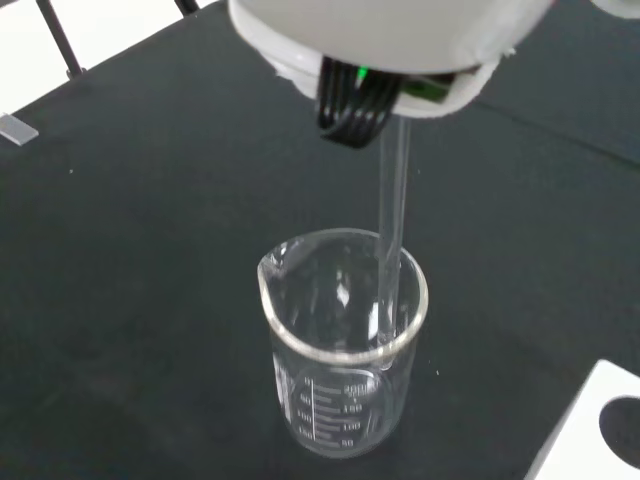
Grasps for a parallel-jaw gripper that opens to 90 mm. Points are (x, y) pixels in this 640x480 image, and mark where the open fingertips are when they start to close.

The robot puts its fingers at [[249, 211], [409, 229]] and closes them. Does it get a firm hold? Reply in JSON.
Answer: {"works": false, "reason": "misses"}

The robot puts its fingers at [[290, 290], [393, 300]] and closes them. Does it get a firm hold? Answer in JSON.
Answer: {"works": false, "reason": "too_narrow"}

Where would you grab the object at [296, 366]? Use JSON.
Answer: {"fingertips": [[237, 326], [443, 330]]}

